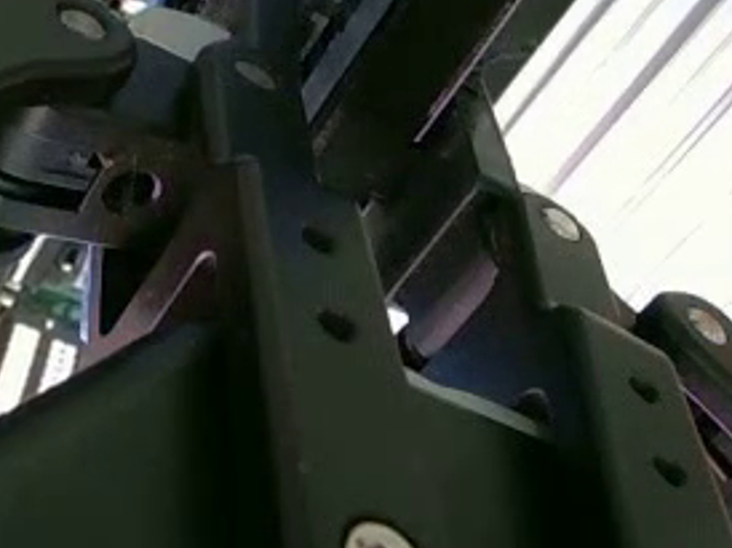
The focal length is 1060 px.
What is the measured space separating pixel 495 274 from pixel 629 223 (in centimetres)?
43.2

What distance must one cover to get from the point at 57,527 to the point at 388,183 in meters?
0.087

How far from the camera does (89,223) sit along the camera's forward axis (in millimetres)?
109

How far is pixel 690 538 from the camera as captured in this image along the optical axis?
8.5cm

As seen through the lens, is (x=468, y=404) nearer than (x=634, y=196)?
Yes

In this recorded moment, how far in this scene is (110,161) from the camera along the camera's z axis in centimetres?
11.0

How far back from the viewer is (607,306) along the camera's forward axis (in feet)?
0.384

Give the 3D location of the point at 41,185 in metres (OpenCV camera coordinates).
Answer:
(-0.033, -0.009, 0.106)

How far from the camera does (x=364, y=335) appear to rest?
8.5 centimetres

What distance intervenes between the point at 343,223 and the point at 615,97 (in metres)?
0.422

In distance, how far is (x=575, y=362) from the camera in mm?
98

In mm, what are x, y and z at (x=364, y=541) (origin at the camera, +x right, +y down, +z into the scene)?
(0, 16, 69)

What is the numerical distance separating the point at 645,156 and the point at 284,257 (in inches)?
17.88

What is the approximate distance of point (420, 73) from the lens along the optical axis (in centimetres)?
14.0

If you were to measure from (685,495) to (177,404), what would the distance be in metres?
0.041

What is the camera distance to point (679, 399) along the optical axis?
10.0 centimetres

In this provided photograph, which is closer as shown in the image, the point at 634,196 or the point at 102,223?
the point at 102,223

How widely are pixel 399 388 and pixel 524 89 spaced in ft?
1.389

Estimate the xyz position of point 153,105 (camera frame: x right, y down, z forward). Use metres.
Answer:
(-0.023, -0.018, 0.112)

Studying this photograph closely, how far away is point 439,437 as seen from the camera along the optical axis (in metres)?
0.090
